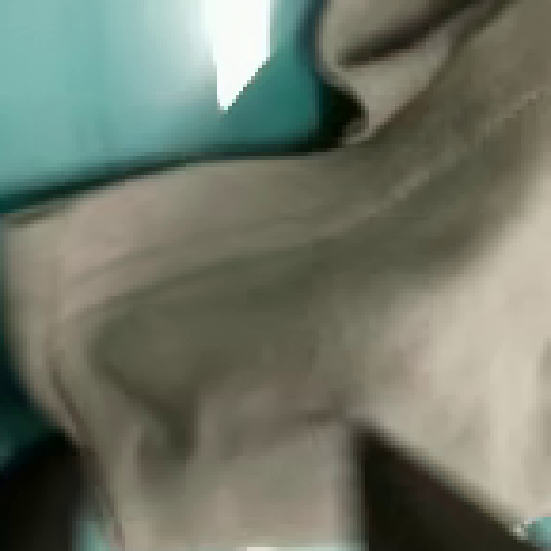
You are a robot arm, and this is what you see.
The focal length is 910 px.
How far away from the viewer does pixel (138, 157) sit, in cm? Roughly 14.7 cm from the viewpoint.
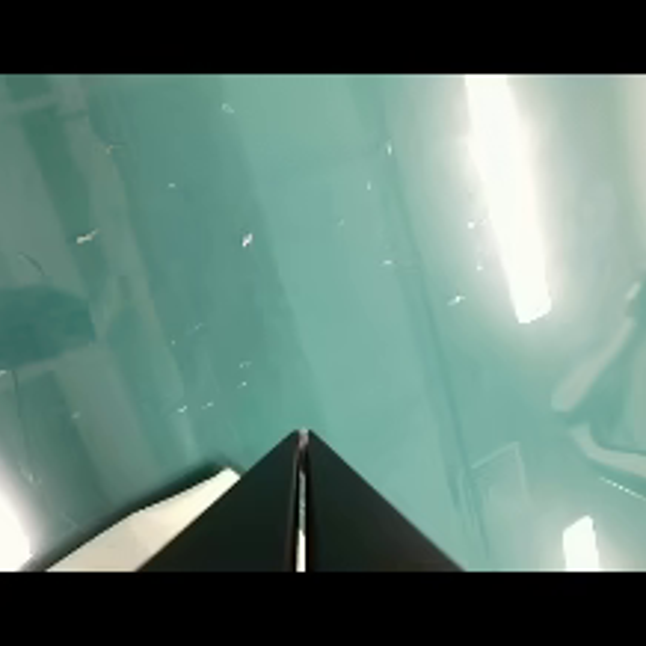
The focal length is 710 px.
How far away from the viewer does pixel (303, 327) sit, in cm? Roughly 37.7 cm from the viewpoint.
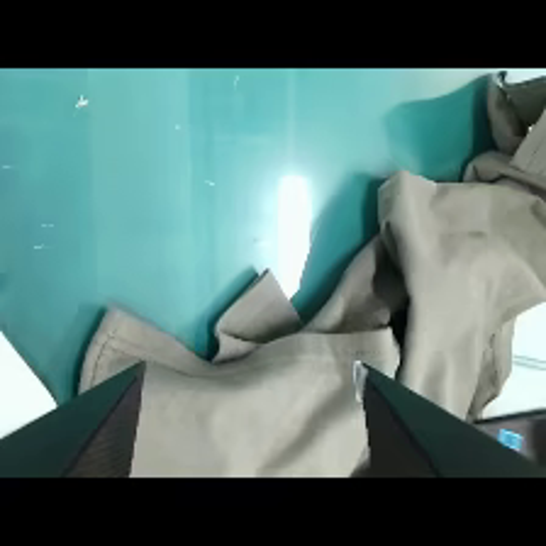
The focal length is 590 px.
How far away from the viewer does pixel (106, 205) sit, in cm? Roughly 30.2 cm from the viewpoint.
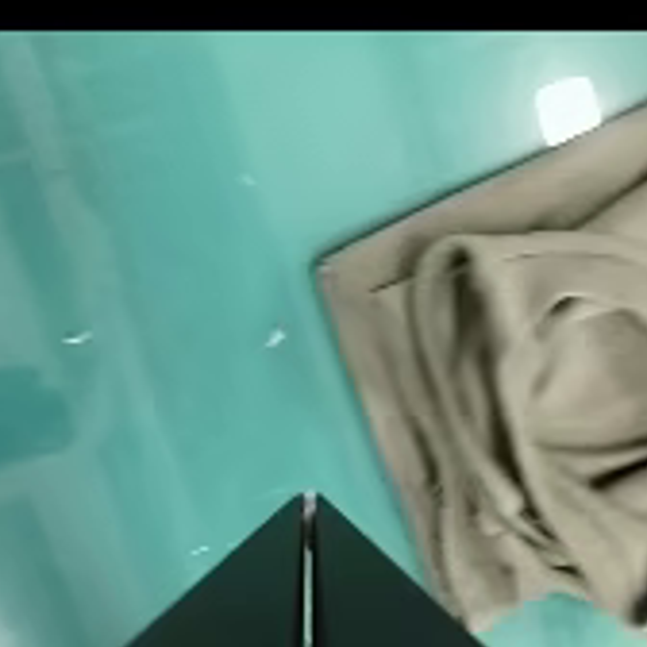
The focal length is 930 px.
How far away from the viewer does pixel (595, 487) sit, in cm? Roughly 42.3 cm from the viewpoint.
